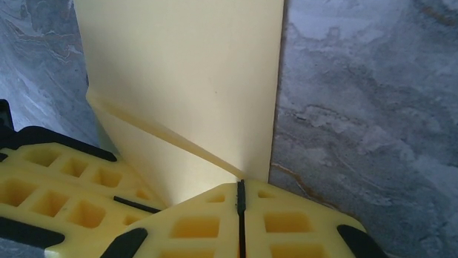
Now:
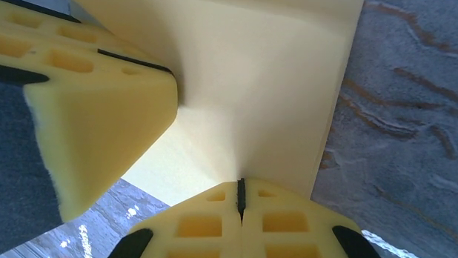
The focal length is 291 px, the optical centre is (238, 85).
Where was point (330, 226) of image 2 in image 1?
on the gripper
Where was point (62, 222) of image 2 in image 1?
out of view
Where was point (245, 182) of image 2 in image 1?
on the gripper
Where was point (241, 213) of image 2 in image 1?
on the gripper
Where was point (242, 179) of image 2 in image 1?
on the gripper
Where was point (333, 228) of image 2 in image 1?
on the gripper
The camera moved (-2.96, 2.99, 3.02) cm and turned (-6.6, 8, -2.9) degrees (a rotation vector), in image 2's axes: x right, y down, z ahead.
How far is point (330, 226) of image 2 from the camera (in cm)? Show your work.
Match in image 1: it moves with the camera, so can't triangulate
Depth by eye ≈ 6.2 cm
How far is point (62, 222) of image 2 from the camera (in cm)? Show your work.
Match in image 1: out of view, so can't triangulate
Depth by eye ≈ 6.6 cm
